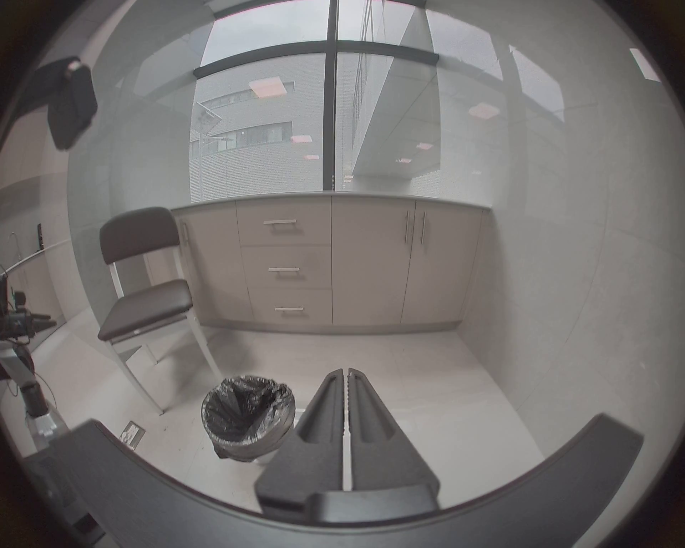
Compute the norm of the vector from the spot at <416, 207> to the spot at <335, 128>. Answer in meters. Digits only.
0.802
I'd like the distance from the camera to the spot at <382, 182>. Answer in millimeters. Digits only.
1165
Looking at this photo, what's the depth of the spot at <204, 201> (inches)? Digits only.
29.3
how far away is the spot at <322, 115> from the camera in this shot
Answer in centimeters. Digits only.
101.8
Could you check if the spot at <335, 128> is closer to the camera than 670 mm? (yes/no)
no
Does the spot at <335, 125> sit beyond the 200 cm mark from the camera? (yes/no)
no
